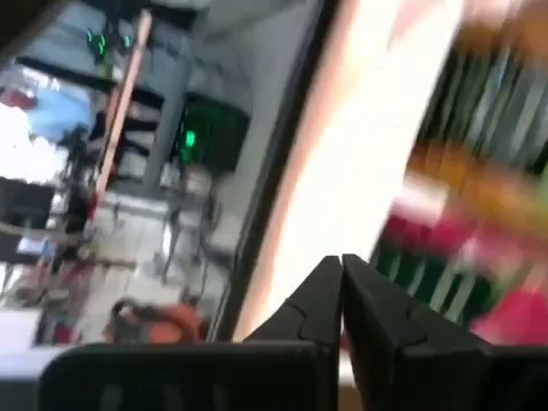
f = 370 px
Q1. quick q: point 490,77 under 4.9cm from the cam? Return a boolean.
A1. false

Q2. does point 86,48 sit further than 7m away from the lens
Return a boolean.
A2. false

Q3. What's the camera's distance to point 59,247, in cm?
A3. I'd estimate 283.3cm.

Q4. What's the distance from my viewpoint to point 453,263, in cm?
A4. That's 12.7cm.

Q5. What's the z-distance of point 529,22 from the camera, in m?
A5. Approximately 0.118m.

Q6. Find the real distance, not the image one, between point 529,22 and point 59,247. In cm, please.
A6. I get 319.3cm.

